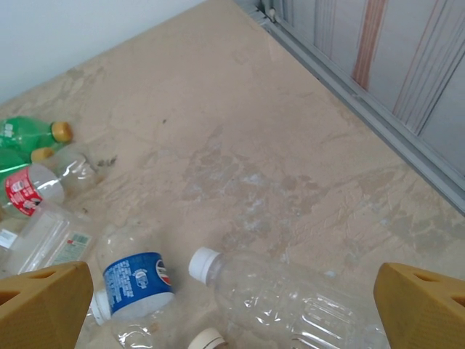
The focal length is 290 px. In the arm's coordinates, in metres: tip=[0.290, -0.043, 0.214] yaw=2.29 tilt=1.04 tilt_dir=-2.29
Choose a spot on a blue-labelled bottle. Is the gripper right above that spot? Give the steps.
Blue-labelled bottle: pixel (139, 284)
Spot straight below the gripper: (274, 318)
Error right in the picture ≈ -0.117 m
Error up in the picture ≈ 0.028 m
Picture right, in the arm's axes = (cos(yaw), sin(yaw)) = (cos(2.29), sin(2.29)) = (-0.659, 0.752)
Picture up, in the arm's axes = (-sin(yaw), cos(yaw)) = (-0.752, -0.659)
Move = error right × picture right + error up × picture up = -0.117 × (-0.659, 0.752) + 0.028 × (-0.752, -0.659) = (0.056, -0.106) m
Target = tip + move = (0.290, -0.043) + (0.056, -0.106) = (0.346, -0.149) m
Distance to move = √(0.056² + (-0.106)²) = 0.120 m
Lined up (within 0.02 m)? 0.120 ≥ 0.02, so no
